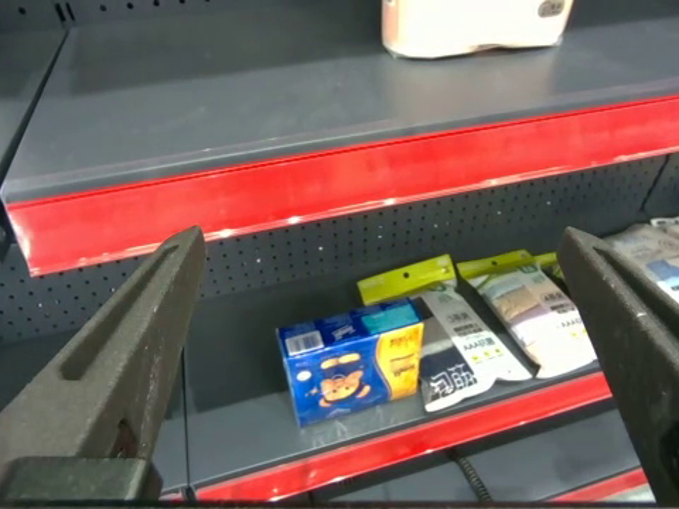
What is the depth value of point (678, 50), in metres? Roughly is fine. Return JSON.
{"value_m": 0.38}

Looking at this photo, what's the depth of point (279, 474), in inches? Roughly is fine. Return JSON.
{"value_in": 22}

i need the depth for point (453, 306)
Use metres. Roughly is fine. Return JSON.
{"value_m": 0.68}

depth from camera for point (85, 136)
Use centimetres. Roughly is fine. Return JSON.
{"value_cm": 30}

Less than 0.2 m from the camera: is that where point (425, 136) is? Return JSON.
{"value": false}

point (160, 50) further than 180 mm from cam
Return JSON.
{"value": true}

